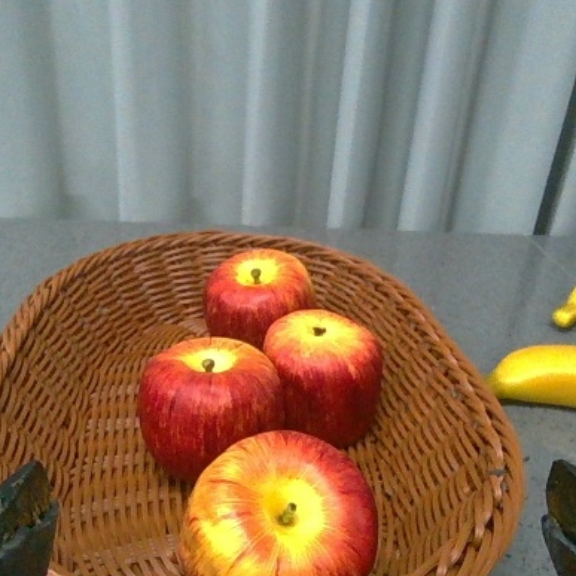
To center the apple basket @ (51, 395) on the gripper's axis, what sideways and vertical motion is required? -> left by 10.8 cm, down by 11.5 cm
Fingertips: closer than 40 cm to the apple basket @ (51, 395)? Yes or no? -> yes
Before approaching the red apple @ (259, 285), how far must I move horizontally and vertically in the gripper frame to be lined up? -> right by 0.7 cm, down by 7.6 cm
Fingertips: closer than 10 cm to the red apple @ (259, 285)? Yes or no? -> no
